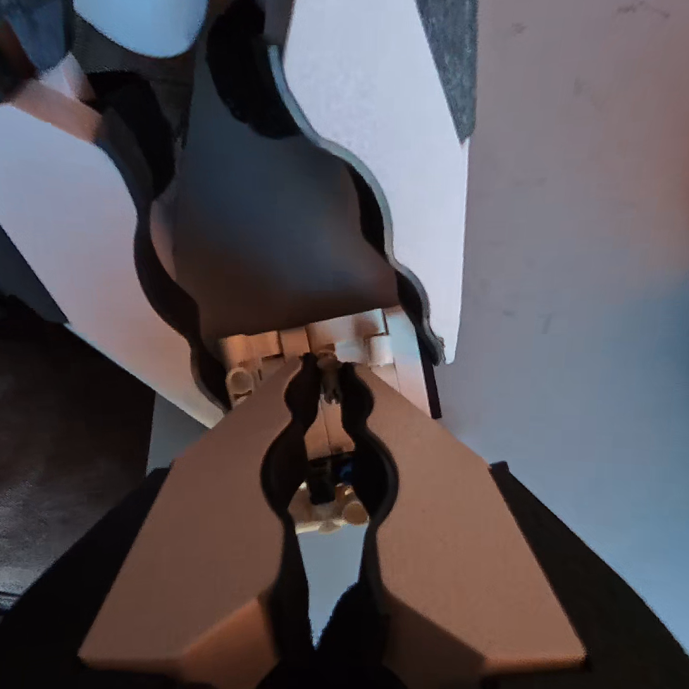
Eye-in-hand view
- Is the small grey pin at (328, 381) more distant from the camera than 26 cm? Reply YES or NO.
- NO.
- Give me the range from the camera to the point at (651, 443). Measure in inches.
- About 6.4 in.
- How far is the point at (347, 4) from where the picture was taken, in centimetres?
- Somewhere near 9.1 cm.
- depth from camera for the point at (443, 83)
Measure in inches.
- Maybe 4.0 in.
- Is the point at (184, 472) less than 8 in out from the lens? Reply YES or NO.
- YES.
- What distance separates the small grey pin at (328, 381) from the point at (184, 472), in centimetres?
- My estimate is 5.8 cm.
